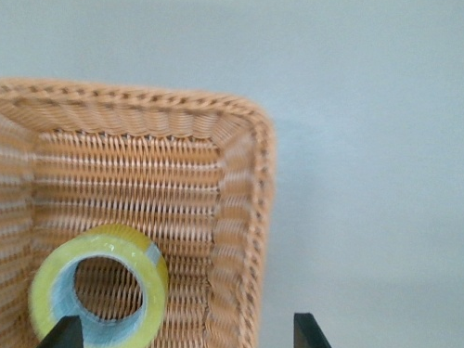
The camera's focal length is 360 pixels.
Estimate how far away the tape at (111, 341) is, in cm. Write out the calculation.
Actual size ≈ 10.7 cm
Opposite edges: (45, 259), (160, 326)
Size in the image = sqrt((160 - 45)^2 + (326 - 259)^2) = 133 px
Distance from the camera = focal length * actual size / size in the image = 360 * 10.7 / 133 = 29.0 cm
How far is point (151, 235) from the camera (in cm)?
34.0
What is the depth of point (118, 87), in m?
0.271
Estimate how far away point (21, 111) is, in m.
0.295
